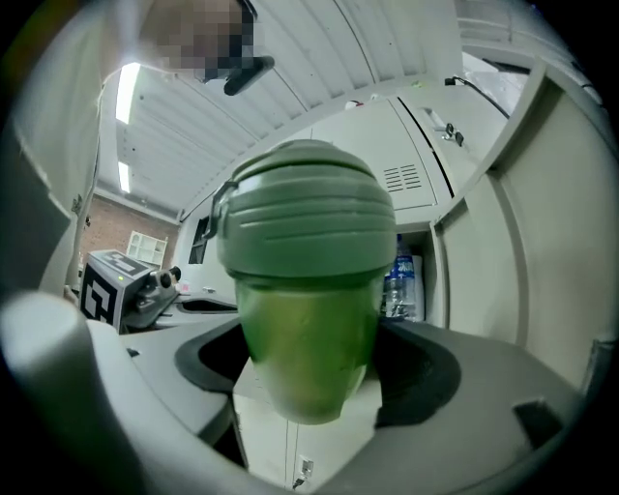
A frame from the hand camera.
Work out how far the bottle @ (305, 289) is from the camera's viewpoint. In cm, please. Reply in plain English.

Its depth is about 4.7 centimetres.

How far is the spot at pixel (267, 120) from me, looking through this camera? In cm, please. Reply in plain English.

That's 130.4 centimetres.

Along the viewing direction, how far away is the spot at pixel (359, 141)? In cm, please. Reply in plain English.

It's about 33.0 centimetres away.

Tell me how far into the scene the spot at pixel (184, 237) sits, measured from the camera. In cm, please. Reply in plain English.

294.9 centimetres.

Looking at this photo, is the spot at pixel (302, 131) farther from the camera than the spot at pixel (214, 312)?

Yes

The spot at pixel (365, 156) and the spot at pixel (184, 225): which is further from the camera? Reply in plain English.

The spot at pixel (184, 225) is the farther one.

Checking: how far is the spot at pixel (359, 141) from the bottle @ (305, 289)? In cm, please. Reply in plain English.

That's roughly 43.1 centimetres.

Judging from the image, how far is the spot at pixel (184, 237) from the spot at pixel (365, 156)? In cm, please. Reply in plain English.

roughly 417.4 centimetres

